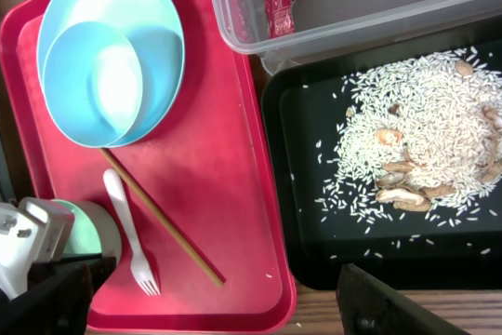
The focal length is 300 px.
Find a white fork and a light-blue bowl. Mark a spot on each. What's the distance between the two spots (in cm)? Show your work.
White fork: at (138, 266), depth ≈ 35.0 cm
Light-blue bowl: at (91, 69), depth ≈ 33.6 cm
Gap across the image ≈ 23.1 cm
Depth gap = 35.0 − 33.6 = 1.4 cm
Distance = √(gap across the image² + depth gap²) = √(23.1² + 1.4²) = 23.1 cm
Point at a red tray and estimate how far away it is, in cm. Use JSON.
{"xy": [199, 163], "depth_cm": 31.7}
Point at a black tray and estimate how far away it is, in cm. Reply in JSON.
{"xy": [302, 112], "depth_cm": 27.5}
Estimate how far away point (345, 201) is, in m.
0.27
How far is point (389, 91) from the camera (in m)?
0.25
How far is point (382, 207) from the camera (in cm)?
26.4
